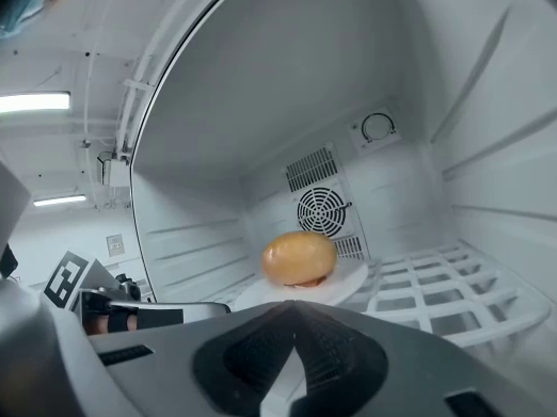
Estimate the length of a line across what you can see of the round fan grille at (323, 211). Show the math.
Physical span ≈ 8.2 cm
Opposite edges: (298, 204), (345, 217)
Apparent span = sqrt((345 - 298)^2 + (217 - 204)^2) = 49 px
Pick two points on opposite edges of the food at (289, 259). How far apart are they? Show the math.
Physical span ≈ 8.2 cm
Opposite edges: (263, 259), (336, 259)
Apparent span = 336 - 263 = 73 px
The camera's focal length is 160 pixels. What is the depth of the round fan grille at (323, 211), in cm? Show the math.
Distance = focal length * physical span / apparent span = 160 * 8.2 / 49 = 26.8 cm
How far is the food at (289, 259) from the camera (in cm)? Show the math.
Distance = focal length * physical span / apparent span = 160 * 8.2 / 73 = 18.0 cm
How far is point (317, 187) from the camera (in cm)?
25.7
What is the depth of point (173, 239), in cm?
21.6
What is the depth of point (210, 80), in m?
0.11
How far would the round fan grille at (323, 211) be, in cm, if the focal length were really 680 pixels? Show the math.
Distance = focal length * physical span / apparent span = 680 * 8.2 / 49 = 113.8 cm
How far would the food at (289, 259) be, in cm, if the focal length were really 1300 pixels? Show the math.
Distance = focal length * physical span / apparent span = 1300 * 8.2 / 73 = 146.0 cm
